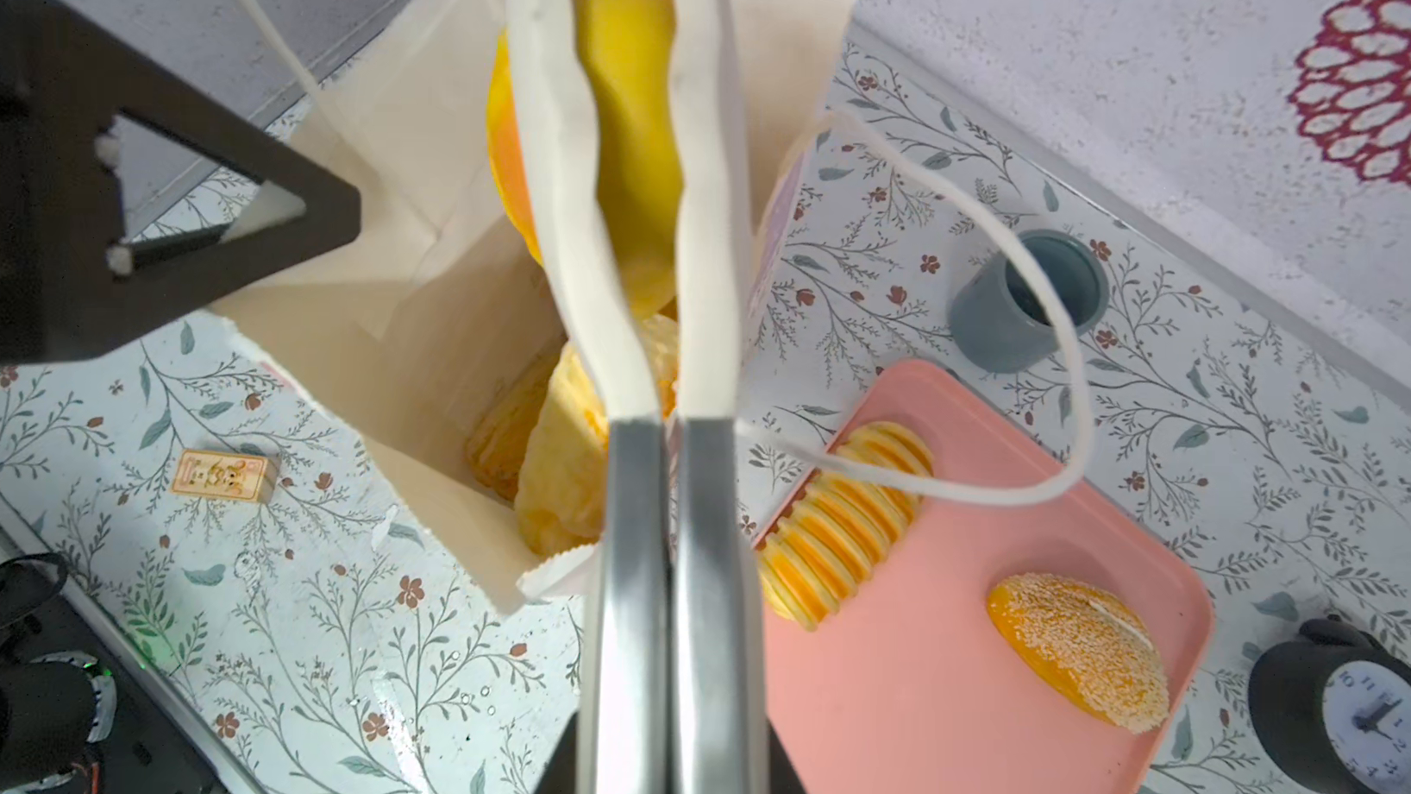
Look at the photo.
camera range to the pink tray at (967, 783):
36.4 cm.
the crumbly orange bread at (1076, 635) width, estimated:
6.3 cm.
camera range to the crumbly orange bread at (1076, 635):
34.4 cm.
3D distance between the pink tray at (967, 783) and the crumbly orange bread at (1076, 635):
11.1 cm.
